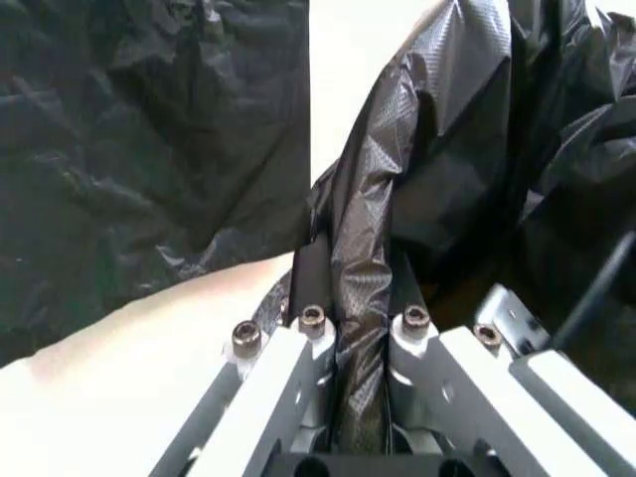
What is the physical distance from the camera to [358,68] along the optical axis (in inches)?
17.80

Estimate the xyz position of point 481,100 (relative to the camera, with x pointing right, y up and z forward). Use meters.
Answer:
(0.055, 0.035, 0.107)

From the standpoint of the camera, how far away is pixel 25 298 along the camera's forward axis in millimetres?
256

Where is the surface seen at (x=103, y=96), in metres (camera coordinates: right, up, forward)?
(-0.185, 0.094, 0.276)

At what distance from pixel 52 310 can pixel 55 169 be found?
0.09 m

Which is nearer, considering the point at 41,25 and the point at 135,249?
the point at 41,25

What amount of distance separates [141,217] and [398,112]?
0.30 metres

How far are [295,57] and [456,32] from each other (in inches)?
11.26

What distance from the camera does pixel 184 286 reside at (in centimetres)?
38.0

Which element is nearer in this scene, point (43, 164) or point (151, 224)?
point (43, 164)

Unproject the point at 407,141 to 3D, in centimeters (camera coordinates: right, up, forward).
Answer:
(2.8, 2.3, 9.7)

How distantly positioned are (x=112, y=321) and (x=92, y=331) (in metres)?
0.02

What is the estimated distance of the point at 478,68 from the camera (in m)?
0.10

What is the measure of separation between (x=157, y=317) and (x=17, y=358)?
0.13 metres

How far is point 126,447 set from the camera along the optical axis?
15.33 inches

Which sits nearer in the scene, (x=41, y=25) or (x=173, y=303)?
(x=41, y=25)

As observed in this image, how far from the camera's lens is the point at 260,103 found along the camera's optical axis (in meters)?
0.35

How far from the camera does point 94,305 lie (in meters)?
0.30

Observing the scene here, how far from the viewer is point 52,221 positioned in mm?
263

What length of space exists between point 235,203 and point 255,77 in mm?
107

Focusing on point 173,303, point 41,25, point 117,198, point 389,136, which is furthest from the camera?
point 173,303

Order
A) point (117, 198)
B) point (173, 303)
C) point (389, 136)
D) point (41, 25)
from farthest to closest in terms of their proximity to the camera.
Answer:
1. point (173, 303)
2. point (117, 198)
3. point (41, 25)
4. point (389, 136)

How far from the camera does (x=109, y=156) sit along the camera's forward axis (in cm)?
28.8
